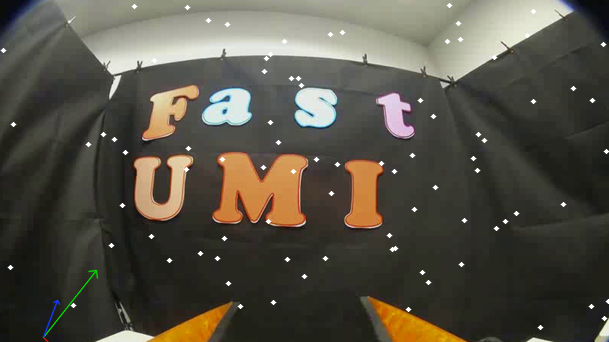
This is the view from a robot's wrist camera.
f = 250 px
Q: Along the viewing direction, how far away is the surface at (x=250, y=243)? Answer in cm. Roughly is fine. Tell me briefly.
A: About 93 cm from the camera.
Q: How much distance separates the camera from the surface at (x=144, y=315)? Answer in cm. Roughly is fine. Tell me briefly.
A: Maybe 84 cm.
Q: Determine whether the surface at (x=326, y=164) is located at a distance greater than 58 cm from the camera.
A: yes
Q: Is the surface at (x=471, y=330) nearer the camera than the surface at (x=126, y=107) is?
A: yes
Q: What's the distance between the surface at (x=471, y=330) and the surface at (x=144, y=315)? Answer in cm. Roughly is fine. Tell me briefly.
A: It comes to 163 cm.
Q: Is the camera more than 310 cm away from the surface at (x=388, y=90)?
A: no
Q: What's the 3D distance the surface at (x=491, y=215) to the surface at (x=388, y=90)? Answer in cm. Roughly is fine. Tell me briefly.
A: Somewhere around 97 cm.
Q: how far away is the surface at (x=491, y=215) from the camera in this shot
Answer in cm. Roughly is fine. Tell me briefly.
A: Looks like 94 cm.
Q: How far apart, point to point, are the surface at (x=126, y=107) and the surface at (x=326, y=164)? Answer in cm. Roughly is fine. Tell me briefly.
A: They're about 123 cm apart.
